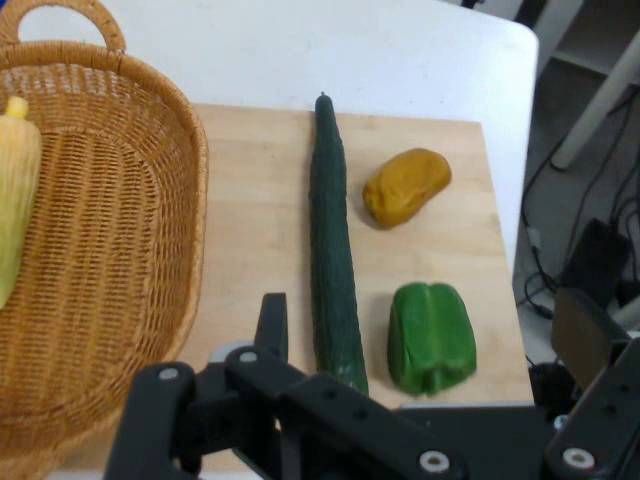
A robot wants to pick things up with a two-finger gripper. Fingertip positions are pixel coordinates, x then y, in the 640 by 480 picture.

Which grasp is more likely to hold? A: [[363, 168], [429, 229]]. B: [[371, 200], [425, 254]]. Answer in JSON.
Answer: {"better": "A", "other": "finger_hits_object"}

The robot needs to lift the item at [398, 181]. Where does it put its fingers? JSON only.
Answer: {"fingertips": [[370, 165], [437, 220]]}

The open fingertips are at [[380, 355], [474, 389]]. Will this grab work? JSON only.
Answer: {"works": true}

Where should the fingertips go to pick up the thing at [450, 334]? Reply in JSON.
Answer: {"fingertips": [[376, 333], [477, 348]]}

